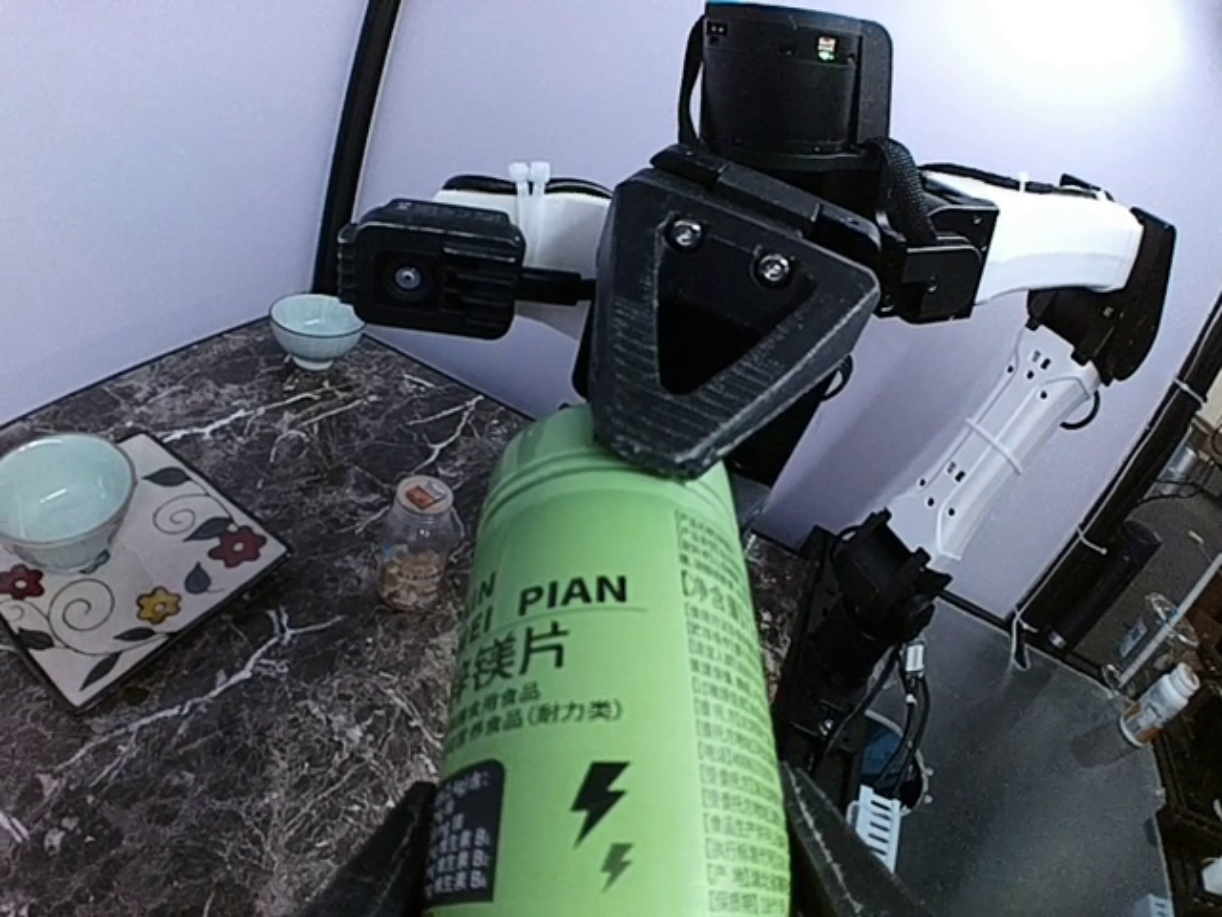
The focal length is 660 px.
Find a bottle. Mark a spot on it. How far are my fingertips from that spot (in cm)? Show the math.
Where the fingertips would meet: pixel (610, 808), depth: about 9.2 cm
Bottle: pixel (422, 530), depth: about 42.5 cm
Ahead = object depth - fingertip depth = 42.5 - 9.2 = 33.3 cm
Right of the fingertips: about -11.7 cm
Down from the fingertips: about -0.9 cm
Distance = sqrt(ahead^2 + right^2 + down^2) = sqrt(33.3^2 + (-11.7)^2 + (-0.9)^2) = 35.3 cm
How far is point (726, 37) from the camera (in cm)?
18.6
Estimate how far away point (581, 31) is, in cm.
60.6
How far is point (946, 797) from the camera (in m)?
0.439
